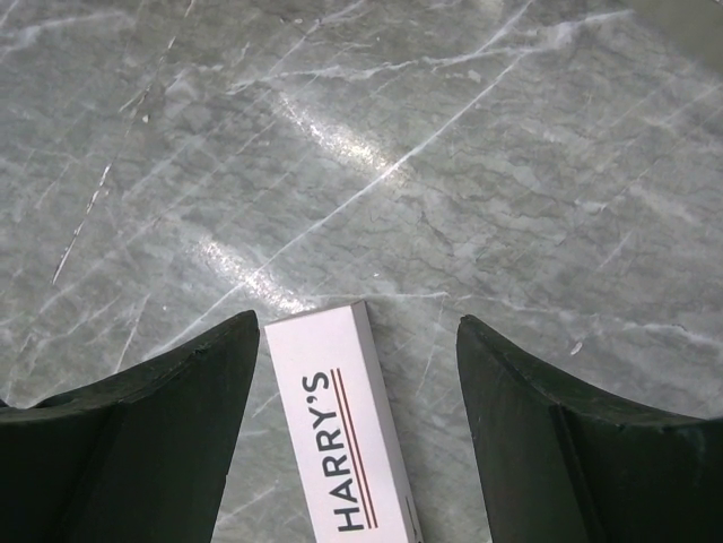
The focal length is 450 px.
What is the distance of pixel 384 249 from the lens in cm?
28.5

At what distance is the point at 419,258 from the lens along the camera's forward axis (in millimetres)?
281

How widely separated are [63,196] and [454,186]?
0.958ft

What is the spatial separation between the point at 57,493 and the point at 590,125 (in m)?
0.286

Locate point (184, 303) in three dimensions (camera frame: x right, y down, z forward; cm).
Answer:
(-13.2, 2.5, 31.6)

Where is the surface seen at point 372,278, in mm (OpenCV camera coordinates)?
(2, 6, 288)

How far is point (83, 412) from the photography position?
68mm

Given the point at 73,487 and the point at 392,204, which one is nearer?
the point at 73,487

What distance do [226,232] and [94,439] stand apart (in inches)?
10.08

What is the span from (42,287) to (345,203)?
25.1cm

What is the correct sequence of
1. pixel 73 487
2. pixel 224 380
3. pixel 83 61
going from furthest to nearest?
pixel 83 61 → pixel 224 380 → pixel 73 487

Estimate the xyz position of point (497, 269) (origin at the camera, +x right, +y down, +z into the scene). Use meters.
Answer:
(0.078, 0.000, 0.272)

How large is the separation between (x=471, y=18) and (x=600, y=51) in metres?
0.078

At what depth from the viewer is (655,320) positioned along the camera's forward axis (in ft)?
0.835

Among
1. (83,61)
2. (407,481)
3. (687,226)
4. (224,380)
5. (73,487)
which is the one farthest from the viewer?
(83,61)

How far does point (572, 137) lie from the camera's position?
0.260 metres

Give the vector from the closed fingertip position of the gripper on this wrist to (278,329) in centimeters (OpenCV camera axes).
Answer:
(-5.0, 1.8, 11.8)

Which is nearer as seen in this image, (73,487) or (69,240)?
(73,487)

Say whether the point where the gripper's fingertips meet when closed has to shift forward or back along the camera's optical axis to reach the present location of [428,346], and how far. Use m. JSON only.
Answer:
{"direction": "forward", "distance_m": 0.133}

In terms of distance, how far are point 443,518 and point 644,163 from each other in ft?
0.817

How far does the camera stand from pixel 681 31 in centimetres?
24.7

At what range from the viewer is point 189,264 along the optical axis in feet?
1.032

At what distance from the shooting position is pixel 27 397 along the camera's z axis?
0.348m

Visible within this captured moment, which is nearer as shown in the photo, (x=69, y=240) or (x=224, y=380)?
(x=224, y=380)

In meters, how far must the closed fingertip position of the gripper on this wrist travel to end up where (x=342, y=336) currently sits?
0.111

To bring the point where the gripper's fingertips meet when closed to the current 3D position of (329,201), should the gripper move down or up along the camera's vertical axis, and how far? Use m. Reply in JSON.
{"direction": "up", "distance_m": 0.062}

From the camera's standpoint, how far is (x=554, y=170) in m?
0.263
